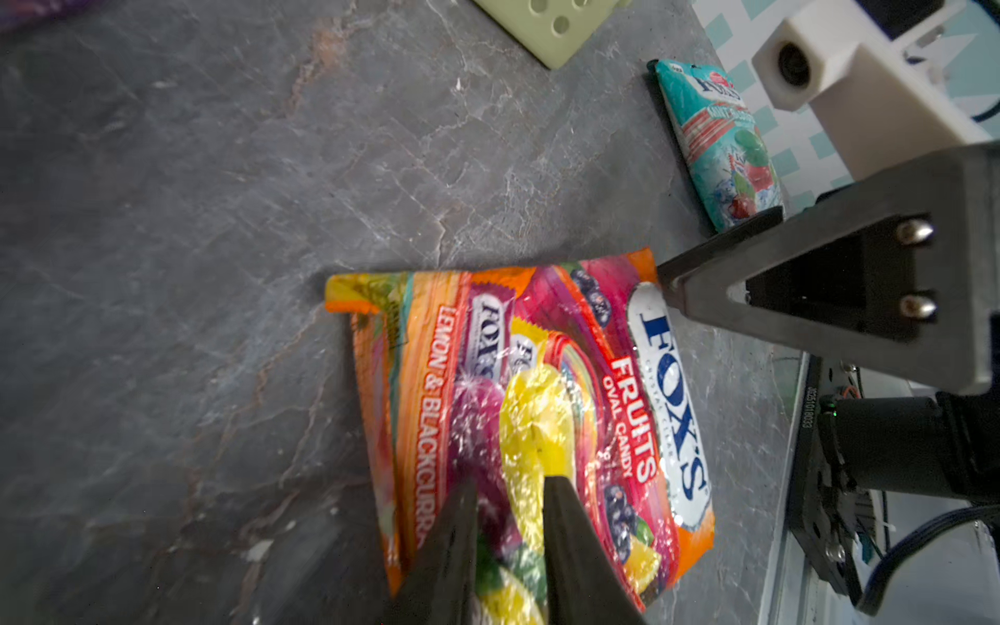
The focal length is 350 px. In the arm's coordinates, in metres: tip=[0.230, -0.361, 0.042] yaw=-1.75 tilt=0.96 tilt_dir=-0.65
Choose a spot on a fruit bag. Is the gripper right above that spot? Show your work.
Fruit bag: at (541, 405)
Spot straight below the gripper: (499, 498)
Offset right in the image ≈ 0.014 m
Offset up in the image ≈ 0.024 m
Image right, in the arm's axes = (cos(yaw), sin(yaw)) = (cos(-1.75), sin(-1.75)) = (-0.178, -0.984)
Image up, in the arm's axes = (-sin(yaw), cos(yaw)) = (0.984, -0.178)
Move = offset right × image right + offset up × image up = 0.014 × (-0.178, -0.984) + 0.024 × (0.984, -0.178) = (0.021, -0.018) m
New position = tip + move = (0.230, -0.361) + (0.021, -0.018) = (0.251, -0.379) m
Length of the move = √(0.021² + (-0.018)²) = 0.028 m
Lined up (within 0.02 m)? 0.028 ≥ 0.02, so no
